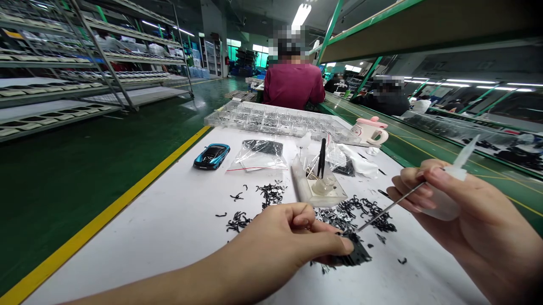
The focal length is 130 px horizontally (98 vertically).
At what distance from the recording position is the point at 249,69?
7.837 metres

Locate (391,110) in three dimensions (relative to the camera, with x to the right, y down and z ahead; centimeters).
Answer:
(126.0, -61.0, 147.4)

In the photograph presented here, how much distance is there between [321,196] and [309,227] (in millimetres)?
80

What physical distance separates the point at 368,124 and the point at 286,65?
94.0 cm

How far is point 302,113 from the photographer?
664 millimetres

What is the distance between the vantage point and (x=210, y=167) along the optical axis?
251 mm

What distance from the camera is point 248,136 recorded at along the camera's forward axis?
408 millimetres

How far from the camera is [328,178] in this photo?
208mm

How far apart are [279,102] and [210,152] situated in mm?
965

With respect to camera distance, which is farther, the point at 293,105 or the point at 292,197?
the point at 293,105

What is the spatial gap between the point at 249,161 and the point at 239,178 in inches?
2.23

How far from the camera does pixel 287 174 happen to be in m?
0.286

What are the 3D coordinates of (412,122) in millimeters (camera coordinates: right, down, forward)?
(1117, -327, 1112)

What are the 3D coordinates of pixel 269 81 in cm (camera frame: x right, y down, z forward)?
(-6.1, -72.0, 103.0)

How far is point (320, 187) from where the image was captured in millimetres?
216

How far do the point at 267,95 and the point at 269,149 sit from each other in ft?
3.179

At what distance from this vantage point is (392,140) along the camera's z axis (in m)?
0.686

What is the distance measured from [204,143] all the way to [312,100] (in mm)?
1171

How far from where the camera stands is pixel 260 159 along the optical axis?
0.303 meters
